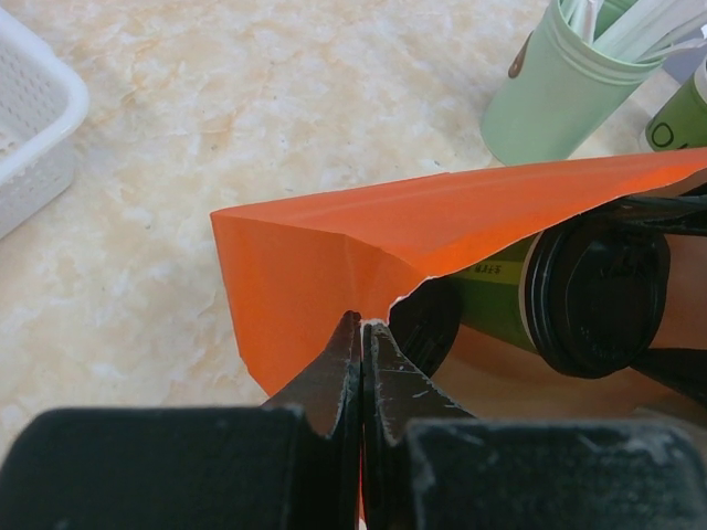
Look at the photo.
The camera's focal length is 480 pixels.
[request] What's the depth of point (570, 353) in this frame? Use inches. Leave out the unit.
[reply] 8.8
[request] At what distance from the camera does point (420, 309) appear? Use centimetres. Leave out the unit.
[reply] 25.8
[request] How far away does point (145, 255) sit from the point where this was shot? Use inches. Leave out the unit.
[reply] 16.0
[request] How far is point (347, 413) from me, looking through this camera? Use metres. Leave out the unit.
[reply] 0.076
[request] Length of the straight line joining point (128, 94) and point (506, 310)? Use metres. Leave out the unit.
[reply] 0.420
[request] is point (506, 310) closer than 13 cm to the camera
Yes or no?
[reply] No.
